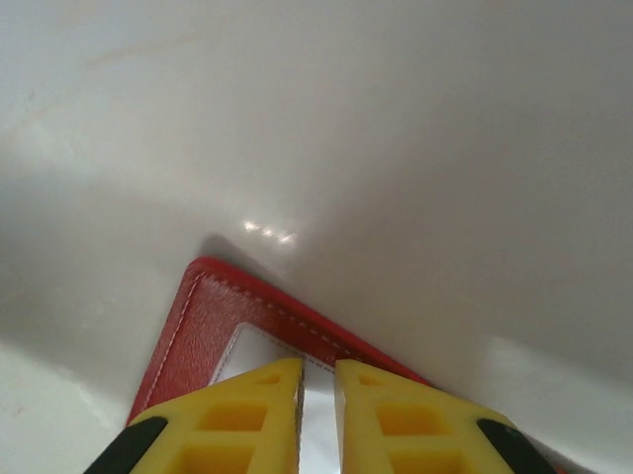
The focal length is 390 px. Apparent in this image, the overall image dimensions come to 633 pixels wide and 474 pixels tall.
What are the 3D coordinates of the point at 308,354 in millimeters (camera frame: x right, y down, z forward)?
(-2, 29, 96)

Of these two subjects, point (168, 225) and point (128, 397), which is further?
point (128, 397)

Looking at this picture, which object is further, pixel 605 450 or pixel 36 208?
pixel 36 208

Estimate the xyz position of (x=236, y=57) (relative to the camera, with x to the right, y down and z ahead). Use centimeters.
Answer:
(-1.5, -3.5, 7.5)

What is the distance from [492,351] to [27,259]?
13.1 cm

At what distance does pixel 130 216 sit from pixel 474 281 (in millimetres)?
83

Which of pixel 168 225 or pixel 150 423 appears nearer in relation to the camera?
pixel 150 423

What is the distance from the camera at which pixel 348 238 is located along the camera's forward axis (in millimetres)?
82

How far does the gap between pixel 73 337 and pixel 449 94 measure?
0.429 ft

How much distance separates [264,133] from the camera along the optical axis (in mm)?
79

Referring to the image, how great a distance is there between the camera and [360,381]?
3.08 inches

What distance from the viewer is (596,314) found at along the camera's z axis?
7.3 centimetres

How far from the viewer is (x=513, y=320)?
0.078 metres

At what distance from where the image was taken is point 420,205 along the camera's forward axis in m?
0.075

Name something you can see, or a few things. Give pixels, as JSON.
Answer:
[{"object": "clear sleeve", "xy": [319, 415]}]

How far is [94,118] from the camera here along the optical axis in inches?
3.55

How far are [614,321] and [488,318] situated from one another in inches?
0.86

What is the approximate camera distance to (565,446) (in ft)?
0.281
